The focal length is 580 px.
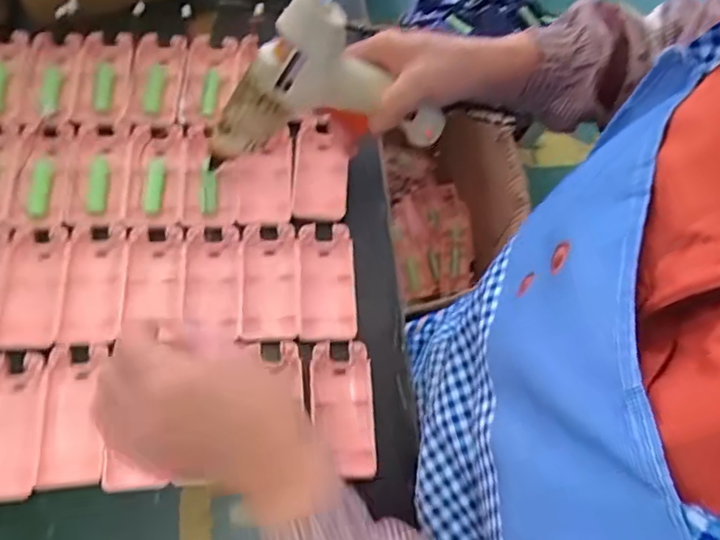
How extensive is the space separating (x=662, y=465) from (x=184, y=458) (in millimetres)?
204

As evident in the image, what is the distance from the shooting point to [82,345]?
42.6 cm

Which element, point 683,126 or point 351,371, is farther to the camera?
point 351,371

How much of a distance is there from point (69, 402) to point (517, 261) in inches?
12.76

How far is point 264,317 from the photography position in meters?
0.449

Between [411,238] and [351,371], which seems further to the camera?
[411,238]

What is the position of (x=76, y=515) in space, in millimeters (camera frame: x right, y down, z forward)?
(-193, 166, 395)

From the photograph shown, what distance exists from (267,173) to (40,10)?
27.2 cm

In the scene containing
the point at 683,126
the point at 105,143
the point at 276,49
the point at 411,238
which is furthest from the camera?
the point at 411,238

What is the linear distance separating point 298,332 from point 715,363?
0.299m

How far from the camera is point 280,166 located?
504 millimetres

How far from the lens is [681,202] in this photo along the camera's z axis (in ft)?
0.784

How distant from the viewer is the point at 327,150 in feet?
1.714

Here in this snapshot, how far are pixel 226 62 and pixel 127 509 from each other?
1.253ft

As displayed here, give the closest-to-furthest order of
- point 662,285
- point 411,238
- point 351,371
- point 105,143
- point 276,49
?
point 662,285 < point 276,49 < point 351,371 < point 105,143 < point 411,238

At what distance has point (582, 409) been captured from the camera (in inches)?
9.13

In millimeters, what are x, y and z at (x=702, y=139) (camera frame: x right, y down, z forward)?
(142, -55, 243)

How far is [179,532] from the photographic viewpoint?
1.329ft

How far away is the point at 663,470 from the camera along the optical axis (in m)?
0.187

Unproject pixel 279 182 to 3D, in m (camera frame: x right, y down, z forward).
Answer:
(-0.070, -0.076, 0.490)

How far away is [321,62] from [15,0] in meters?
0.321

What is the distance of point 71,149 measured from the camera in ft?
1.567

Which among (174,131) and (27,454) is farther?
(174,131)
